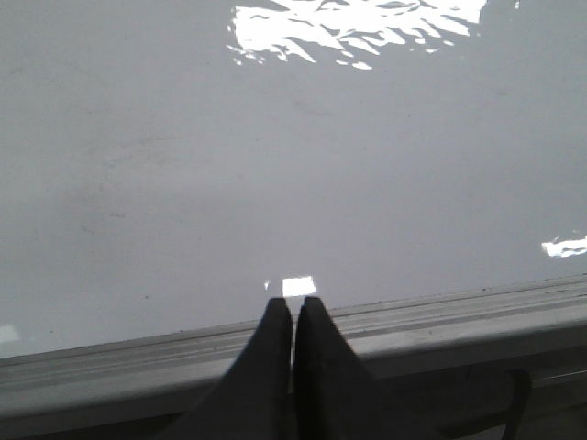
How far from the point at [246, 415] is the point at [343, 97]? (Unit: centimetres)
Close to 17.7 cm.

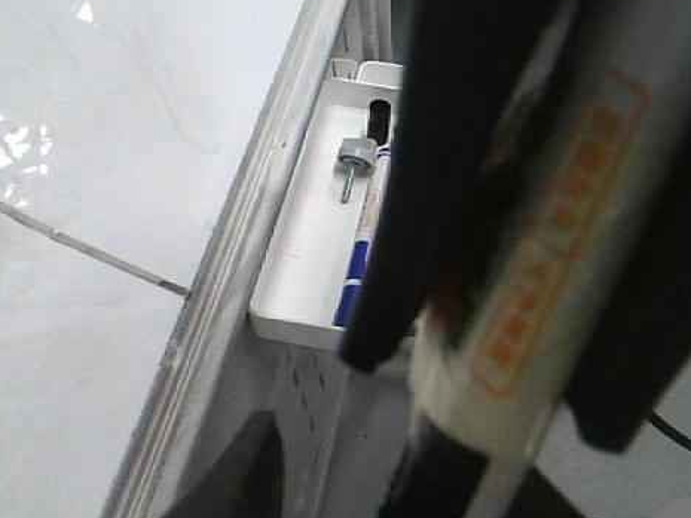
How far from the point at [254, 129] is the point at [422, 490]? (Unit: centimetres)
Close to 22.1 cm.

